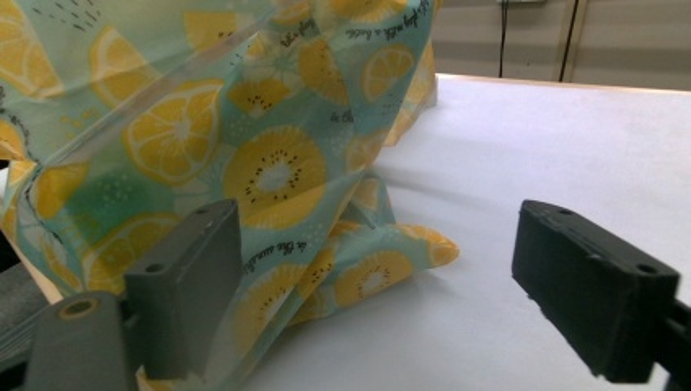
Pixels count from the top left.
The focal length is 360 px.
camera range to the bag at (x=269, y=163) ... 16 cm
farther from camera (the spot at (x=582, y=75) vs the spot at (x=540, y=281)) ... the spot at (x=582, y=75)
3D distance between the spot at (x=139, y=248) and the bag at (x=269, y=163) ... 6 cm
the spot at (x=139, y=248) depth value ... 12 cm
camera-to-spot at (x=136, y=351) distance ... 6 cm
